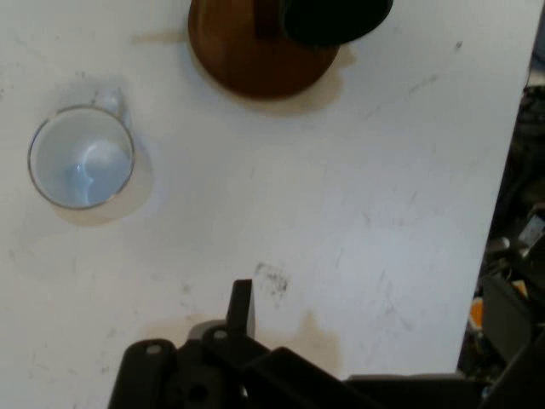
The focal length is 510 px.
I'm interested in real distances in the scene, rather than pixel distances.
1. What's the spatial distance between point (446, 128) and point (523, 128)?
493 mm
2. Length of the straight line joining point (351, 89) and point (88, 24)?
269 mm
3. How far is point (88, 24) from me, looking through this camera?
519 mm
